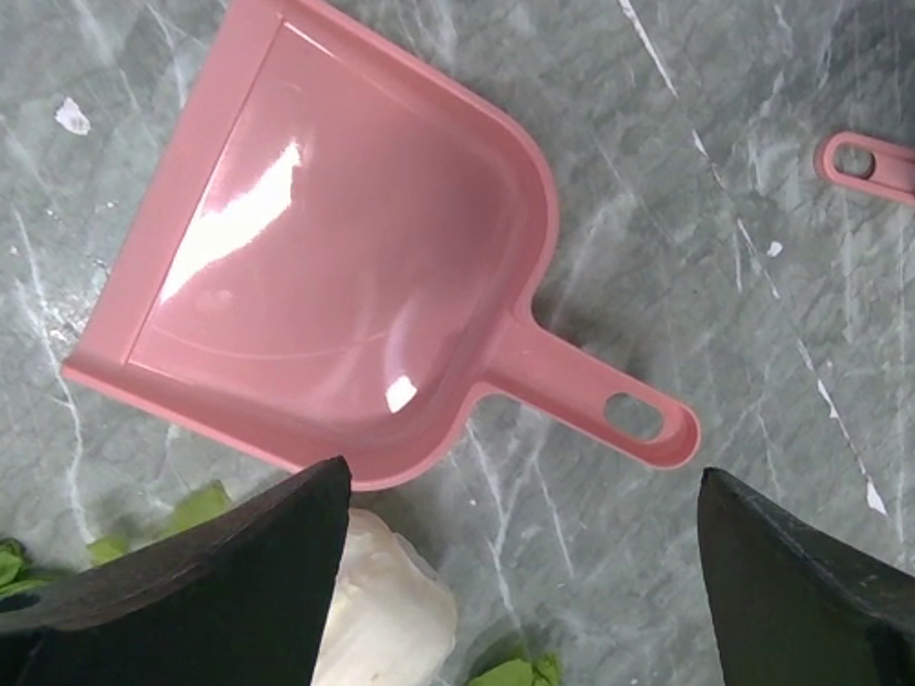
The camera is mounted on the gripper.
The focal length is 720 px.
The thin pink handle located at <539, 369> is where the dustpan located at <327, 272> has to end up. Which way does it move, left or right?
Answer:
Right.
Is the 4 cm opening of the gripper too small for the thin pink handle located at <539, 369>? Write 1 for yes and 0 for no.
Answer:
0
